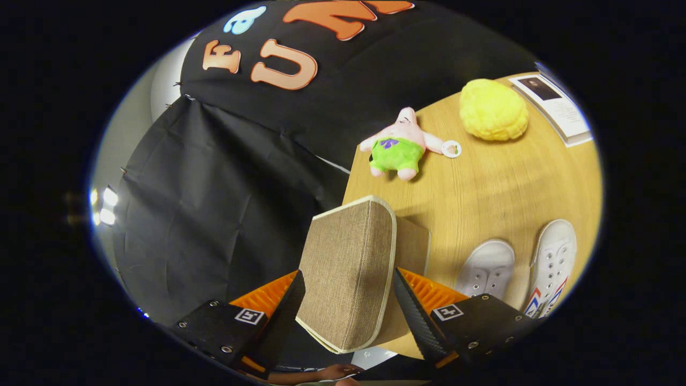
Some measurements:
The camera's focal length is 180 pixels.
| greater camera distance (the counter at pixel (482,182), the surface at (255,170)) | surface at (255,170) |
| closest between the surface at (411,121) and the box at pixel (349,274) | box at pixel (349,274) |
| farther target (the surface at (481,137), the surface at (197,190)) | surface at (197,190) |
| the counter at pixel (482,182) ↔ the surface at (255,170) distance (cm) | 94.1 |
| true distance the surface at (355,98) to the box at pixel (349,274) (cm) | 70.6 |
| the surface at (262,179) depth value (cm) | 83.9 |
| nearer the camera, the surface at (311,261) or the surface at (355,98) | surface at (311,261) |
